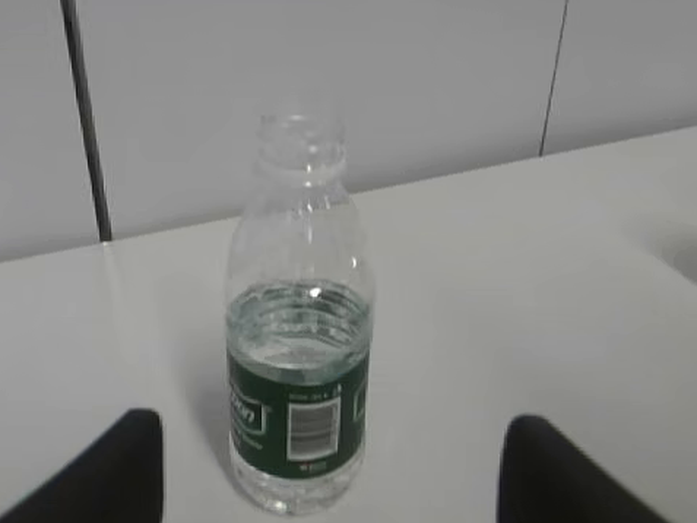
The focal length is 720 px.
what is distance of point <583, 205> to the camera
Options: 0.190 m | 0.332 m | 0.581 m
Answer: 0.581 m
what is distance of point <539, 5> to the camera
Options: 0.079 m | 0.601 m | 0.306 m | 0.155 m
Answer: 0.601 m
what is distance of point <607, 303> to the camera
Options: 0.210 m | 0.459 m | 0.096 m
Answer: 0.459 m
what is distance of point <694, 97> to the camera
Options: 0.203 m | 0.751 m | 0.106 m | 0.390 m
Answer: 0.751 m
